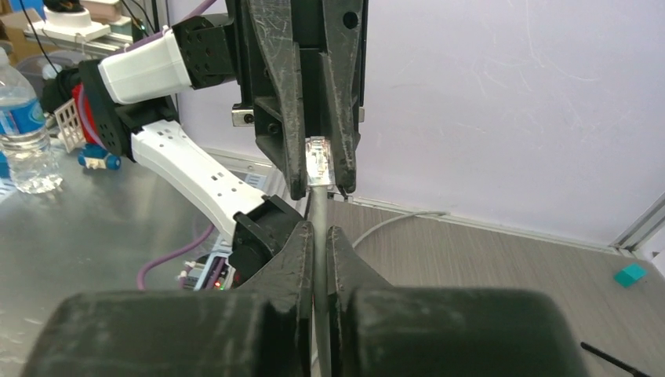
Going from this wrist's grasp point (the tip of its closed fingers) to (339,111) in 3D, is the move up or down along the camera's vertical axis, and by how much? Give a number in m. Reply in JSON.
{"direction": "up", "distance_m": 0.051}

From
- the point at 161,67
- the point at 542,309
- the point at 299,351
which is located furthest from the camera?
the point at 161,67

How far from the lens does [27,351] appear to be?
370 millimetres

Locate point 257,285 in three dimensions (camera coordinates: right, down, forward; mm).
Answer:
(-17, 22, 81)

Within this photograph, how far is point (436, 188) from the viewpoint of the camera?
732mm

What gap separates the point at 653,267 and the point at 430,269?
0.506 meters

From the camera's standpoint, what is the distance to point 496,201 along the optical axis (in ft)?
2.422

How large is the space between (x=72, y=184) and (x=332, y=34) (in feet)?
2.026

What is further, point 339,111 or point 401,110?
point 401,110

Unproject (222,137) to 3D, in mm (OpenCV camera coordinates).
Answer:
(-218, -114, 696)

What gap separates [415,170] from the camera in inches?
27.94

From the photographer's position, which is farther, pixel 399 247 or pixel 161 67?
pixel 399 247

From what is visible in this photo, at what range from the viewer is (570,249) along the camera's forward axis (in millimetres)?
677

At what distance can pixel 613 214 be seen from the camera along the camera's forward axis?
2.394 ft

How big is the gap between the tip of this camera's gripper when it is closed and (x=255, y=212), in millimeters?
263

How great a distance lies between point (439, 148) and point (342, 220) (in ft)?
0.800

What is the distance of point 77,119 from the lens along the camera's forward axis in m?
0.565

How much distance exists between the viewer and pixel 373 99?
626 mm

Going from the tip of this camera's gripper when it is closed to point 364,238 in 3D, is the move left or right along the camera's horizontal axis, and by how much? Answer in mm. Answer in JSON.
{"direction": "right", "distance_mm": 66}

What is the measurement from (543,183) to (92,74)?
2.623ft

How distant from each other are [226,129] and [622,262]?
84.0 cm

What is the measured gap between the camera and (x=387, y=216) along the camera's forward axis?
2.169 ft

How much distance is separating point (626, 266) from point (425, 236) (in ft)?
1.373

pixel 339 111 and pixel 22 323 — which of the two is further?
pixel 22 323

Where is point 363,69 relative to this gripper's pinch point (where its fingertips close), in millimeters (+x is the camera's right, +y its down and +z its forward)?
(23, -88, 44)

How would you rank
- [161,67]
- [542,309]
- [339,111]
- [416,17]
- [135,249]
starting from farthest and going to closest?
[416,17] → [135,249] → [161,67] → [339,111] → [542,309]

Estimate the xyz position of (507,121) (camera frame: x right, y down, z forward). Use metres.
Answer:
(0.333, -0.133, 0.626)
